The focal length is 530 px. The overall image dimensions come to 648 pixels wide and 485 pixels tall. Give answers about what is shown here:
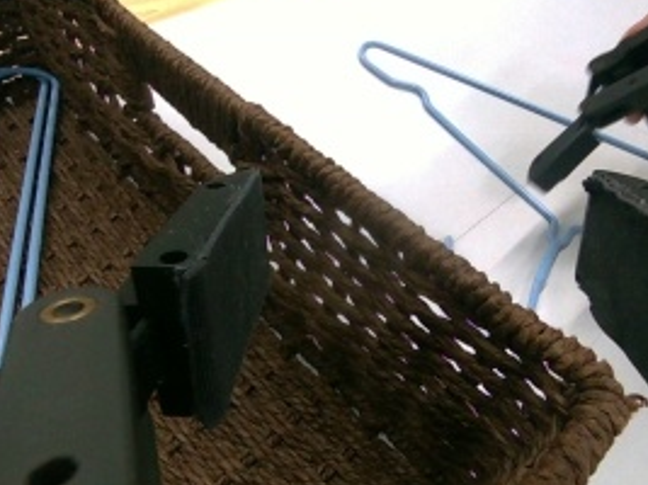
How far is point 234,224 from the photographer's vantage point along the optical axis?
9.4 centimetres

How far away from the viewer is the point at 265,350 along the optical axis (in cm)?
24.8

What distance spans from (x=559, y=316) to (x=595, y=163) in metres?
0.135

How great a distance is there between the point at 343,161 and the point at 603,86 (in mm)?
156

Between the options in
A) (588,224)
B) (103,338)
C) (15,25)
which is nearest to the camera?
(103,338)

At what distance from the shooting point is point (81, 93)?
1.034ft

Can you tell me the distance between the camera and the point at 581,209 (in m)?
0.314

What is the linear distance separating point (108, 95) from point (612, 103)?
25.5 centimetres

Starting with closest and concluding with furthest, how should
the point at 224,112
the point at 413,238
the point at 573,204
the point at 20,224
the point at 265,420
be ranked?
the point at 413,238, the point at 224,112, the point at 265,420, the point at 20,224, the point at 573,204

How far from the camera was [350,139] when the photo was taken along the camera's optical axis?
13.80 inches

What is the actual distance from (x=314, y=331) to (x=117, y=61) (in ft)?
0.489

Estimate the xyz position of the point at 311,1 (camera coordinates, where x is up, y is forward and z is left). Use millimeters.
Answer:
(209, 465, 9)

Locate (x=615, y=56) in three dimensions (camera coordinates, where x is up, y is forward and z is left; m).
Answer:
(0.094, 0.251, -0.147)

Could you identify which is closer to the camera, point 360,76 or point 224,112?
point 224,112

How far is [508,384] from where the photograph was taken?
5.53 inches

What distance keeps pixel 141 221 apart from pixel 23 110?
0.414 ft

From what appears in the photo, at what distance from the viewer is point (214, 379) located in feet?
0.279

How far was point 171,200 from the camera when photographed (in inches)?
11.09

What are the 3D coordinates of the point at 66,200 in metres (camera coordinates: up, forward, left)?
(0.023, 0.306, 0.138)

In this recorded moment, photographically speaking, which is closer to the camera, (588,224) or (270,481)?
(588,224)

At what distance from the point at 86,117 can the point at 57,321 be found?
291mm

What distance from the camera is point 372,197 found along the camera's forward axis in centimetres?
15.7

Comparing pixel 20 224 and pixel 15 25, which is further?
pixel 15 25
